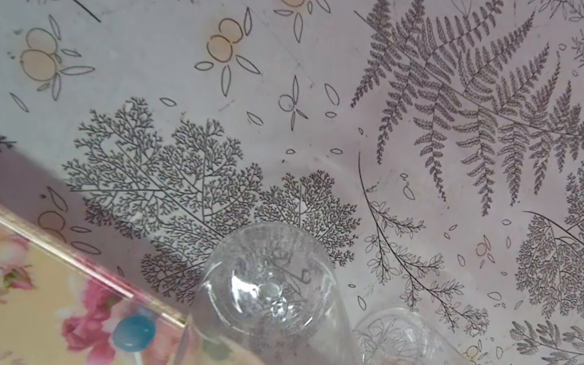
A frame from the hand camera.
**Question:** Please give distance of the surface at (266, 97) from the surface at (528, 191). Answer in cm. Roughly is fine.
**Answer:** 16

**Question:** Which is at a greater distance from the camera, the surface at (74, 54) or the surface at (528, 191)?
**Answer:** surface at (528, 191)

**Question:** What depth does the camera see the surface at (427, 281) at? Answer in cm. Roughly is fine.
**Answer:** 22

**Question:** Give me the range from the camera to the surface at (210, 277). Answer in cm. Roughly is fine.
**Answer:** 19

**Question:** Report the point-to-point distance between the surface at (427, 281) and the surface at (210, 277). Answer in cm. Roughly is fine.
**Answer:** 11

